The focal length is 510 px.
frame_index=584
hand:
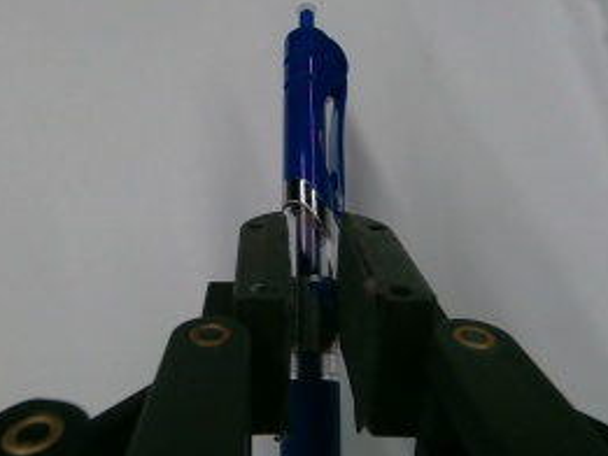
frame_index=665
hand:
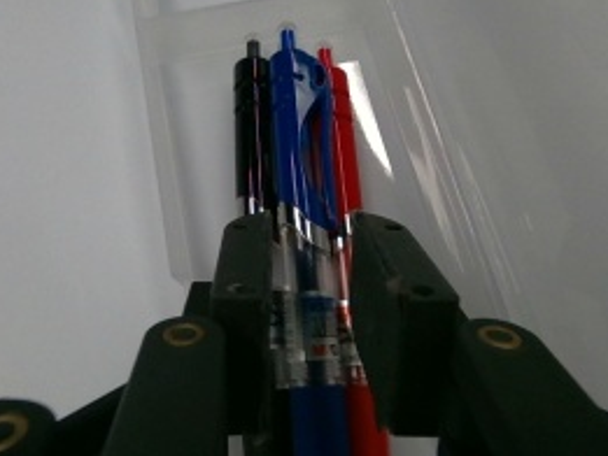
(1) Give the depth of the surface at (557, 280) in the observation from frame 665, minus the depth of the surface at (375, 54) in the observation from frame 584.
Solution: -4.5 cm.
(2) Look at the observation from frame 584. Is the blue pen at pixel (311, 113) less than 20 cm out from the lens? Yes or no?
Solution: Yes.
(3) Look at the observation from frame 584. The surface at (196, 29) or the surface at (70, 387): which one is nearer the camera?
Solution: The surface at (70, 387).
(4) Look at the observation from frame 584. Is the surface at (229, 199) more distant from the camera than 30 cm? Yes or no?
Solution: No.
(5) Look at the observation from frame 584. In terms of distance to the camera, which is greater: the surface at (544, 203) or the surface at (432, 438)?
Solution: The surface at (544, 203).
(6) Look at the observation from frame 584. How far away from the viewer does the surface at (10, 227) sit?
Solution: 15.6 cm.
